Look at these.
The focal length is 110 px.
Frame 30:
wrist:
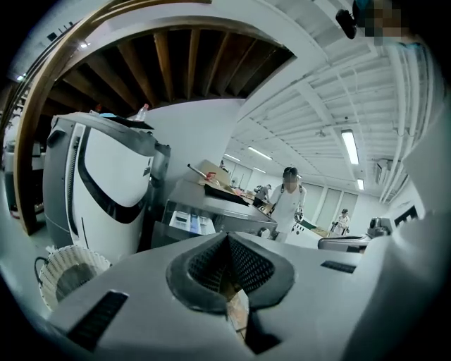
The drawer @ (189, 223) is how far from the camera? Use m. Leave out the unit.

0.37

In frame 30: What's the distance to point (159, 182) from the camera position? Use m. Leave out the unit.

1.16

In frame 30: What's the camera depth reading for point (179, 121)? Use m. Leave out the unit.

1.49

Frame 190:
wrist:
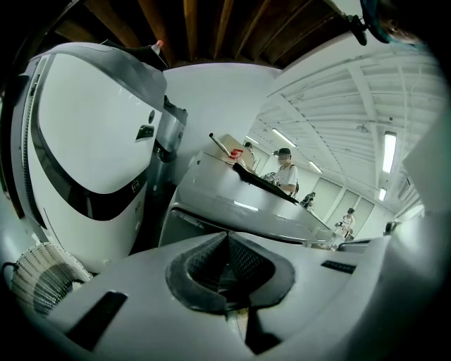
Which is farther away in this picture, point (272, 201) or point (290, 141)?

point (290, 141)

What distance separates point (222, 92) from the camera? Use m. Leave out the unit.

1.18

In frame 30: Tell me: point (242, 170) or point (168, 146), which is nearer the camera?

point (168, 146)

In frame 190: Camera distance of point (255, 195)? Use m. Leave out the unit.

0.26

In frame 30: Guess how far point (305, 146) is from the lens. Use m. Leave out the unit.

2.67

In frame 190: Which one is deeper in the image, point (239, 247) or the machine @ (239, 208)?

machine @ (239, 208)

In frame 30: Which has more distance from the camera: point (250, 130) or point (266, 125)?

point (250, 130)

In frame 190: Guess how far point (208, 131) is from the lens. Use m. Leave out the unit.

1.37

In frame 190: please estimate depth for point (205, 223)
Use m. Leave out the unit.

0.10

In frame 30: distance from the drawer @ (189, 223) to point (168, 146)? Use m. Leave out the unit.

1.19

